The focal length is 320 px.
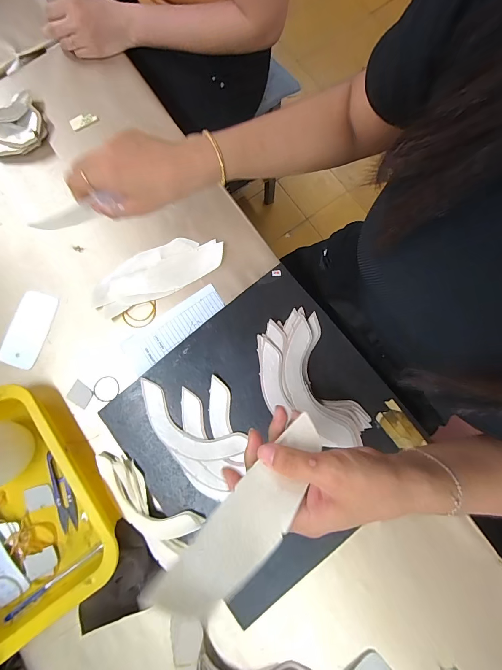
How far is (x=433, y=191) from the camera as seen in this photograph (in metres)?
0.191

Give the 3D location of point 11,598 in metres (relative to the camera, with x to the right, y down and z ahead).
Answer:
(-0.281, 0.307, 0.398)

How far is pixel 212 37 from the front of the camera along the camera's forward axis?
1.555 ft

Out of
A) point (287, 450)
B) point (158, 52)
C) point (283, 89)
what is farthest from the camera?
point (283, 89)

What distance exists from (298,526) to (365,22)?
5.990 ft

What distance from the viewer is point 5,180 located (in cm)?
46.3

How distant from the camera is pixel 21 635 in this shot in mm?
360

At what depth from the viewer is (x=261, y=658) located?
0.391m

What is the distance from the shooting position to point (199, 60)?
0.527 meters

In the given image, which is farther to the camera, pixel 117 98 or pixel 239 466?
pixel 117 98

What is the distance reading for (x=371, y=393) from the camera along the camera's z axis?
0.401m

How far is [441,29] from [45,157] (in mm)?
524

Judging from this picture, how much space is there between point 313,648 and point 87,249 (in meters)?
0.579

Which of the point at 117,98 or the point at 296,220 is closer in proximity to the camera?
the point at 117,98

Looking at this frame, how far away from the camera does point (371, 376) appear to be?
1.329 ft

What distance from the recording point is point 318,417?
1.220 ft

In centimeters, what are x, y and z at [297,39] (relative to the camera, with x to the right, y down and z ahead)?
(20.2, -126.6, 128.1)

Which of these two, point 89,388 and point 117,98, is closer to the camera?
point 89,388

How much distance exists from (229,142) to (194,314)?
0.714ft

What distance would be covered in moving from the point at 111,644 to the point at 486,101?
0.601 meters

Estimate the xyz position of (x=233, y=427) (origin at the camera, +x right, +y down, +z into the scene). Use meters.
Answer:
(-0.020, 0.111, 0.398)

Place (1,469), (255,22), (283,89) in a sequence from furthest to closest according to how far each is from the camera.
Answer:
(283,89) > (255,22) > (1,469)

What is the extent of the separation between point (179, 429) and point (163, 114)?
0.470 metres
